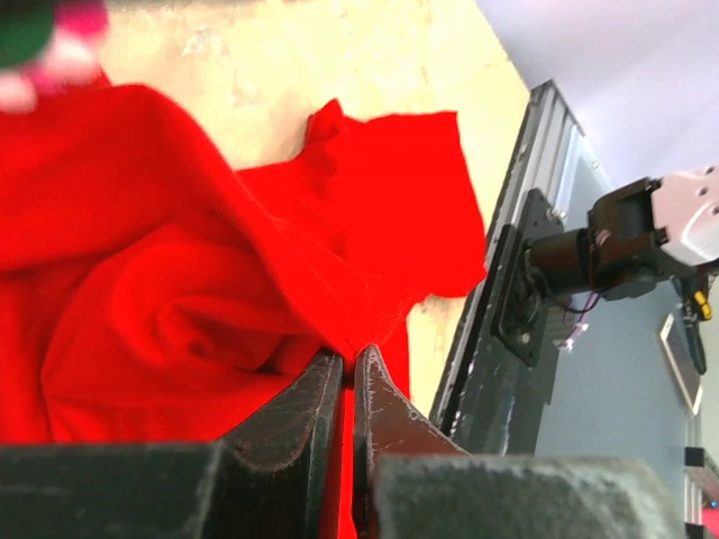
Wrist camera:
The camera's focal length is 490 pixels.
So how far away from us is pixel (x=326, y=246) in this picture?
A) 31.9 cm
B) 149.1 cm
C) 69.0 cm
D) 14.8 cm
A) 31.9 cm
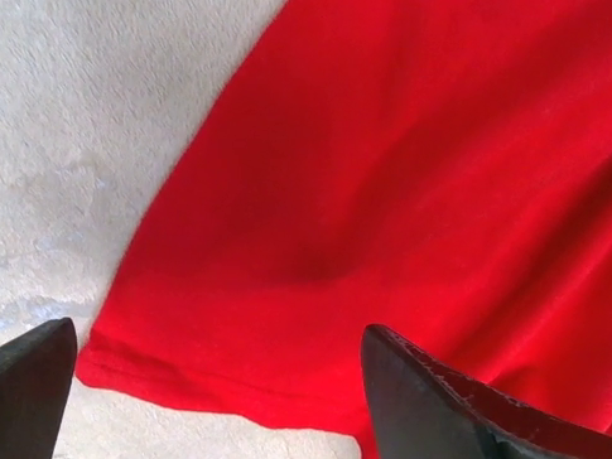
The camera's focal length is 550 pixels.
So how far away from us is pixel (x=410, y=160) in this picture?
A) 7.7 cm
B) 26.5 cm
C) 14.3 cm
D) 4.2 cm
C) 14.3 cm
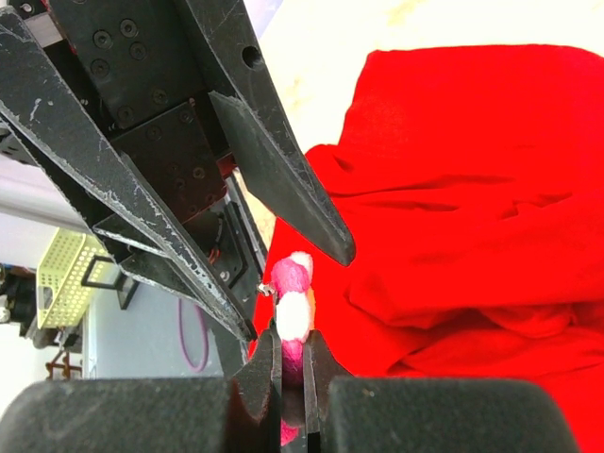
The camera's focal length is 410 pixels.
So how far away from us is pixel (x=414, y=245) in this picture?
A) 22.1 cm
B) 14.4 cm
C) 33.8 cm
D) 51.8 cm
A) 22.1 cm
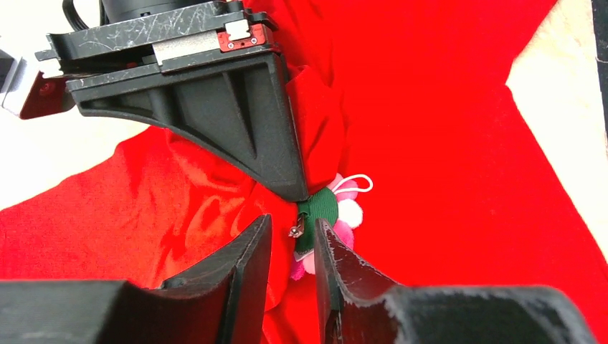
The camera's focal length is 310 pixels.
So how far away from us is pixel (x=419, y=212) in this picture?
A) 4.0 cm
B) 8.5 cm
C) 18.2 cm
C) 18.2 cm
